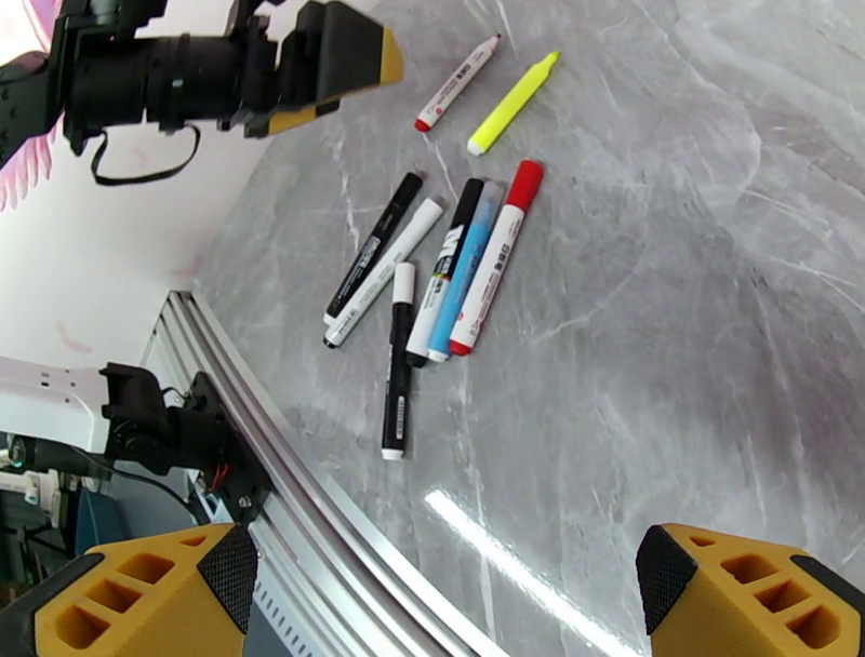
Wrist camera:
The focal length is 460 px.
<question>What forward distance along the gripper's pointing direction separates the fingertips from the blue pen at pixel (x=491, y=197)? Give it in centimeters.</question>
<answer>Roughly 27.1 centimeters.</answer>
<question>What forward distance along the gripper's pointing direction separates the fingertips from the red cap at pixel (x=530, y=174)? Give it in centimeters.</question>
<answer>Roughly 26.3 centimeters.</answer>
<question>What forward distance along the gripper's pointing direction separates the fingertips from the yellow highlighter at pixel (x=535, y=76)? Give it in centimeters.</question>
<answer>Roughly 33.1 centimeters.</answer>
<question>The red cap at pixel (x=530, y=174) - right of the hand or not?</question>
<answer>Yes.</answer>
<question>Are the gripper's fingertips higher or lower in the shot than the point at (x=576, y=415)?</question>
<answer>Lower.</answer>
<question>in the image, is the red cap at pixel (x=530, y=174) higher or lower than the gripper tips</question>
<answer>Higher.</answer>
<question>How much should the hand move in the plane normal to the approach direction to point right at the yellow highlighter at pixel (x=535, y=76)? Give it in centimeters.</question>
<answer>7.4 centimeters to the right and 12.1 centimeters up.</answer>
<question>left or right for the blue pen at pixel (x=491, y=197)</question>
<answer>Right.</answer>
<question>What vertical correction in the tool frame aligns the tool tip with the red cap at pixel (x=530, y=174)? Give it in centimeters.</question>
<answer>4.3 centimeters up.</answer>
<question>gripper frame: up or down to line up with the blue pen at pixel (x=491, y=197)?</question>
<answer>Up.</answer>
